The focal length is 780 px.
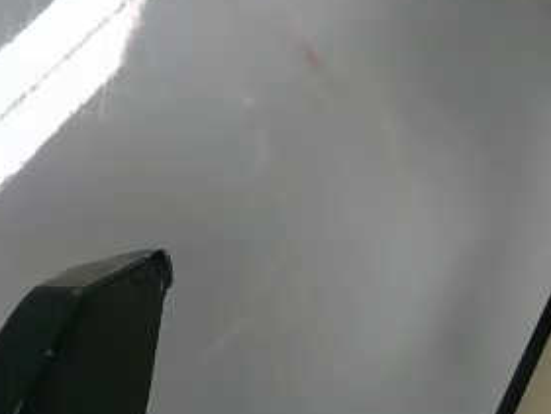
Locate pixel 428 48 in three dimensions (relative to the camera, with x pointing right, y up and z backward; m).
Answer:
(0.038, 0.040, -0.191)

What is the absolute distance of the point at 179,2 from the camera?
16.1 cm

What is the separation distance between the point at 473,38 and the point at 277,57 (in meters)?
0.060

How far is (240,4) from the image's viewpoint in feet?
0.552

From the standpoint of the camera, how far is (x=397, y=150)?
181mm

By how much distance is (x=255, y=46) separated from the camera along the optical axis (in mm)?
168

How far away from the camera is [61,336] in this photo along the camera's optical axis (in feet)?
0.236

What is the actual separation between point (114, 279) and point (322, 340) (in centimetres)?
8.1

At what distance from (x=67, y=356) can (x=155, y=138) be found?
8.5 cm

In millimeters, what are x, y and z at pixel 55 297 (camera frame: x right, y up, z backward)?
(-21, -9, -78)

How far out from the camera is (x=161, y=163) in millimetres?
152

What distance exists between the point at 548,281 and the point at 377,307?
56 millimetres

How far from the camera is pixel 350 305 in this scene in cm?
16.5

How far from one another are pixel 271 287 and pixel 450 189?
0.183 ft

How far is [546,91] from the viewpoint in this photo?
208 millimetres

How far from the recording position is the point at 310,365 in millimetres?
156

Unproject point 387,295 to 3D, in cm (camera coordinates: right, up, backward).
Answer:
(2.5, -2.0, -17.0)

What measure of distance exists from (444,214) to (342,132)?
3.3 cm
